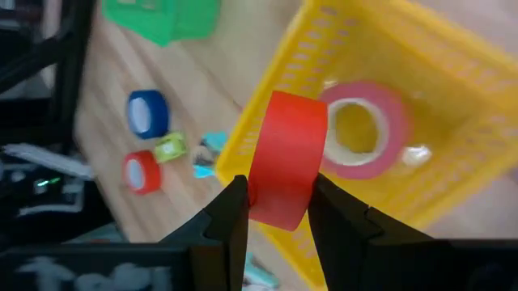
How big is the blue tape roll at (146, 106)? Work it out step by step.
Actual size ≈ 5.7 cm
Edges: (146, 91), (149, 138)
Size in the image = √((149 − 146)² + (138 − 91)²) = 47 px
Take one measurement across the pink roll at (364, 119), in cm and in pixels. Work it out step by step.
Actual size ≈ 5.8 cm
Edges: (363, 81), (367, 178)
Size in the image = √((367 − 363)² + (178 − 81)²) = 97 px
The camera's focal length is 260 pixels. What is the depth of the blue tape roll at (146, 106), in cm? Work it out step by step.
Distance from the camera = focal length × actual size ÷ size in the image = 260 × 5.7 ÷ 47 = 31.5 cm
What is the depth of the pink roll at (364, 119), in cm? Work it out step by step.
Distance from the camera = focal length × actual size ÷ size in the image = 260 × 5.8 ÷ 97 = 15.5 cm
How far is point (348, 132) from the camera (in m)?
0.183
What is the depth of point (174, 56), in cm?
29.5
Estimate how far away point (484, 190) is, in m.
0.147
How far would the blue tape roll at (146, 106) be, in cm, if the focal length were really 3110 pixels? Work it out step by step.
Distance from the camera = focal length × actual size ÷ size in the image = 3110 × 5.7 ÷ 47 = 377.2 cm
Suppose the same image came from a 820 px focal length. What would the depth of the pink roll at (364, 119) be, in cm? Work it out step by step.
Distance from the camera = focal length × actual size ÷ size in the image = 820 × 5.8 ÷ 97 = 49.0 cm
